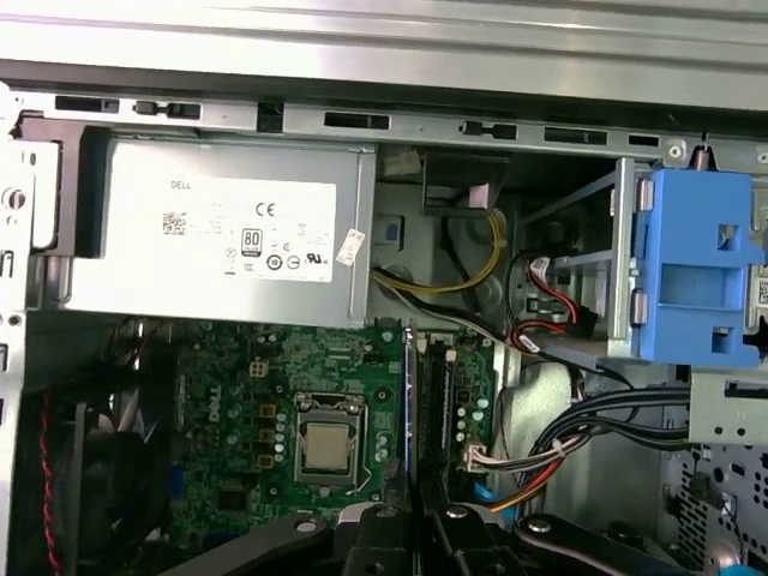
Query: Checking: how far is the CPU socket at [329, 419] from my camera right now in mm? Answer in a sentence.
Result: From where the picture was taken, the CPU socket at [329, 419] is about 342 millimeters away.
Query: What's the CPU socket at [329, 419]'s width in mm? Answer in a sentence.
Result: Side to side, the width of the CPU socket at [329, 419] is about 47 millimeters.
